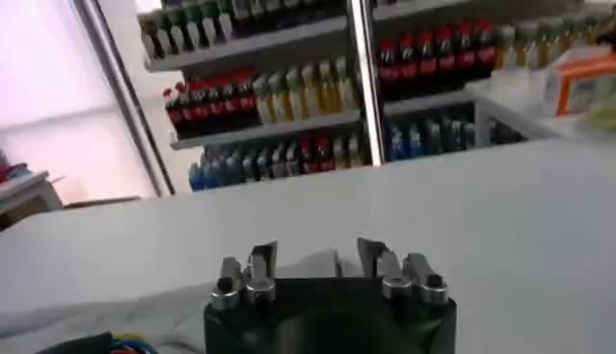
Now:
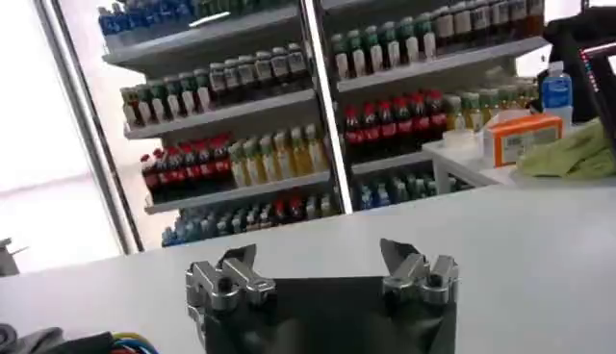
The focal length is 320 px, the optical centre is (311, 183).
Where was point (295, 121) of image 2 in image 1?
[325, 54]
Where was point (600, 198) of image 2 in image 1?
out of view
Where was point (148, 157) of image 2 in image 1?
[170, 91]
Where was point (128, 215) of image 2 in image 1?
[154, 150]
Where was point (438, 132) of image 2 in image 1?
[485, 69]
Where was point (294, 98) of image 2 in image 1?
[324, 27]
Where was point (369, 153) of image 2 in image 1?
[404, 92]
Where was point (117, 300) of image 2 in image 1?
[156, 247]
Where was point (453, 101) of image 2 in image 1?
[506, 32]
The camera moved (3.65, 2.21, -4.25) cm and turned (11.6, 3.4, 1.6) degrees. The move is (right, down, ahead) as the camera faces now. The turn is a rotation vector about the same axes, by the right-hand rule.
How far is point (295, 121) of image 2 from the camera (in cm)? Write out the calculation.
Match in image 1: (325, 54)
Lens distortion: small
With the camera's turn undone = (325, 54) rotated by (-11.6, -3.4, -1.6) degrees = (303, 125)
Disparity in x = 303 - 295 = 8 px, too small to triangulate
Depth ≈ 170.2 cm
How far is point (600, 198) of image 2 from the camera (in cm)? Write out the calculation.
Match in image 1: out of view, so can't triangulate
Depth ≈ 50.2 cm
